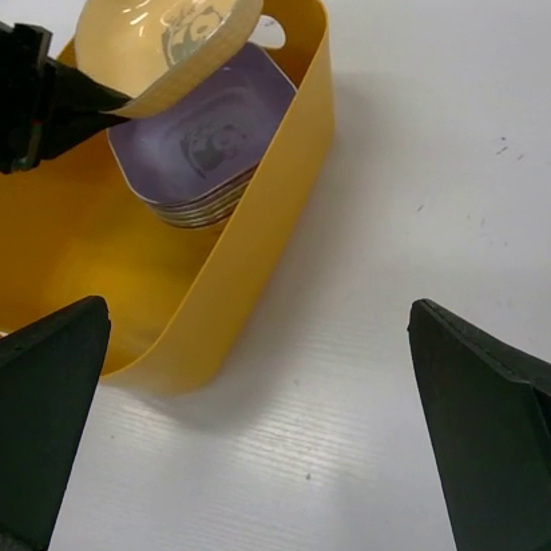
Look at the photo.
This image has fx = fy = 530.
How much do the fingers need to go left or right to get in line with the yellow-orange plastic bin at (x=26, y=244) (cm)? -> 19.7 centimetres left
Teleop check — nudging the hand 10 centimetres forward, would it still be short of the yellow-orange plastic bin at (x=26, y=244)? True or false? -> true
